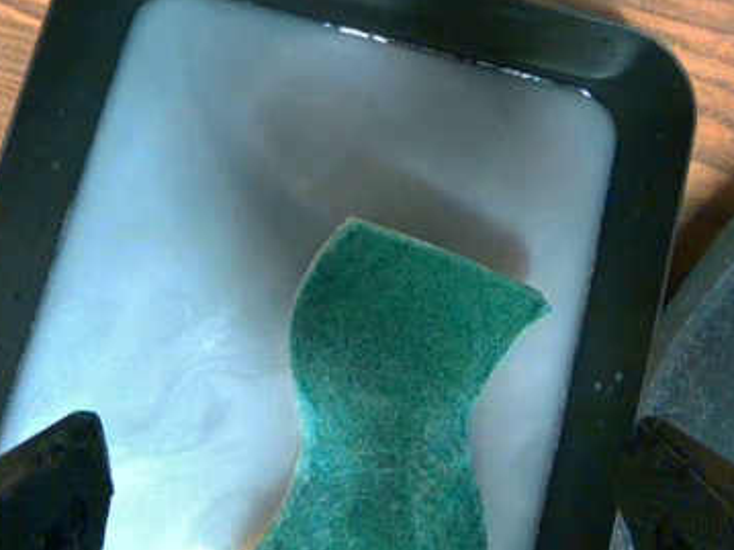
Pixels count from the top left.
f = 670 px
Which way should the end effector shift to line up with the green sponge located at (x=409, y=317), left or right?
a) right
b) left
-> a
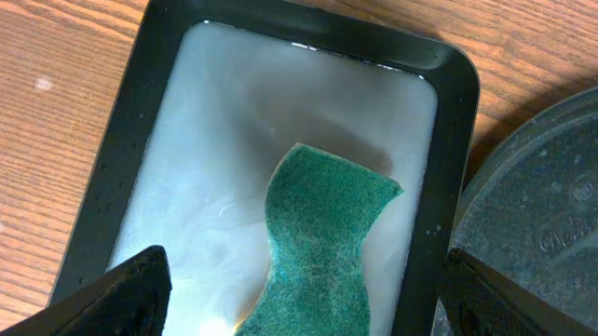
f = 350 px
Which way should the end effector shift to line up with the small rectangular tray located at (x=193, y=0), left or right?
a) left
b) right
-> a
